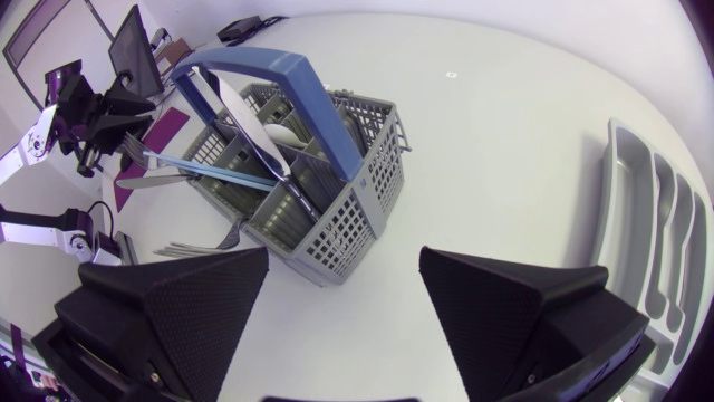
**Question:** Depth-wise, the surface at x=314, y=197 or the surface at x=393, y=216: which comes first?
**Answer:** the surface at x=314, y=197

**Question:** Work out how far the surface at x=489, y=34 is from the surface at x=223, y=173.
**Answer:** around 0.594 metres

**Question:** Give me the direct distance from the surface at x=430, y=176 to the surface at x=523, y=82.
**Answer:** around 0.270 metres

